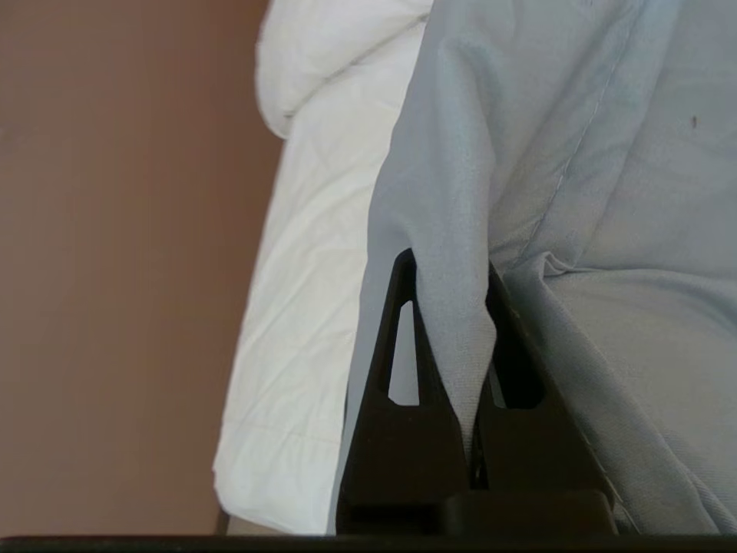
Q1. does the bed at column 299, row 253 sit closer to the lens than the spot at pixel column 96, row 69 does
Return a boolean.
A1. true

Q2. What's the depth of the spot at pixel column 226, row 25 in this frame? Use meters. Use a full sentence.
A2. The camera is separated from the spot at pixel column 226, row 25 by 2.028 m.

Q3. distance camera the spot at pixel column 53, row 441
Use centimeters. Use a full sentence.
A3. From the viewpoint of this photo, the spot at pixel column 53, row 441 is 139.0 cm away.

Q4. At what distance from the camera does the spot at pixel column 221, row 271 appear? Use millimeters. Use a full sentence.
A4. The estimated depth of the spot at pixel column 221, row 271 from the camera is 1846 mm.

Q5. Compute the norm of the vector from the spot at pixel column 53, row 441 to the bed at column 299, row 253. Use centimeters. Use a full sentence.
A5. The distance of the spot at pixel column 53, row 441 from the bed at column 299, row 253 is about 98.8 cm.

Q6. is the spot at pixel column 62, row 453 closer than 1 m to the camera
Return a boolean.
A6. false

